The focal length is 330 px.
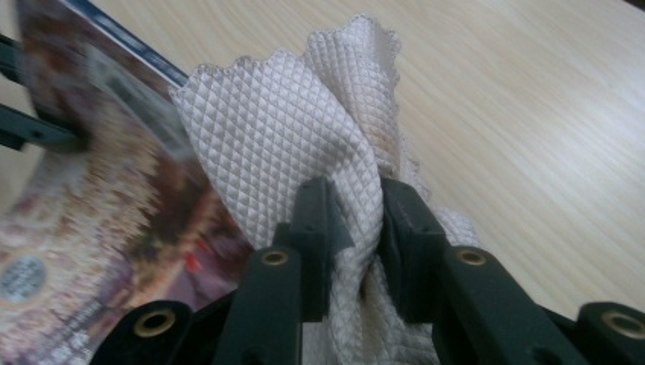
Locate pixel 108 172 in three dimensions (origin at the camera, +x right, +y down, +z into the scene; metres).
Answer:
(-0.101, -0.005, 0.156)

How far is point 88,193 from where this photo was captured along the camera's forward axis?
164 mm

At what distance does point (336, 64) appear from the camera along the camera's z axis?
10.1 centimetres

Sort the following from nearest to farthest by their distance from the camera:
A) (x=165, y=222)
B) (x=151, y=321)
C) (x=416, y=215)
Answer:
(x=151, y=321)
(x=416, y=215)
(x=165, y=222)

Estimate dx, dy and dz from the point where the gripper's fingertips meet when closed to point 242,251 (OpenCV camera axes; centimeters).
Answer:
(-4.7, 2.7, 4.6)

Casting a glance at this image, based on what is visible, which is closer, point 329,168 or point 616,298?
point 329,168

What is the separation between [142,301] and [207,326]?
5.18 inches

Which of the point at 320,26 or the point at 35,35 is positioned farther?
the point at 320,26

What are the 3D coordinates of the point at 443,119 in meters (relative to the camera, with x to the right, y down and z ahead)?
(0.089, -0.046, 0.241)

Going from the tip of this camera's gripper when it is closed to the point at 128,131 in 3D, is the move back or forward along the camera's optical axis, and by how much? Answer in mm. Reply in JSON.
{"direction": "forward", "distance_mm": 22}

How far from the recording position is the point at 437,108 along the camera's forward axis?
0.246m

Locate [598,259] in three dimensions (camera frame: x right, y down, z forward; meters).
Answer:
(0.159, 0.044, 0.188)

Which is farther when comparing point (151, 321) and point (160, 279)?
point (160, 279)

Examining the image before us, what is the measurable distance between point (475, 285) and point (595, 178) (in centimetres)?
21.9

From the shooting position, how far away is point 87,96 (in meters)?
0.127

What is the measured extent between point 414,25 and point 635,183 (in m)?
0.203

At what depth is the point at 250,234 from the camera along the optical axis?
9.7cm

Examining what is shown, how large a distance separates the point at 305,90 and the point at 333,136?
16mm

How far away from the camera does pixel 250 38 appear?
28.5cm

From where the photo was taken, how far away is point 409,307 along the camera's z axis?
0.076 metres

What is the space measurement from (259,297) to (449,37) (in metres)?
0.300

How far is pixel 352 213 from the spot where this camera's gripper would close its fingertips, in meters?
0.025

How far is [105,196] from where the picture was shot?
163 millimetres

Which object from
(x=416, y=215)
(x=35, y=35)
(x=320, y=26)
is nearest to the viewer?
(x=416, y=215)

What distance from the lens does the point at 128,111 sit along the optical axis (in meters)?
0.127

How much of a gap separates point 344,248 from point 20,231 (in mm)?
185

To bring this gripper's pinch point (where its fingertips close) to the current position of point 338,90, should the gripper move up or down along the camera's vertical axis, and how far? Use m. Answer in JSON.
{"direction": "up", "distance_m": 0.035}
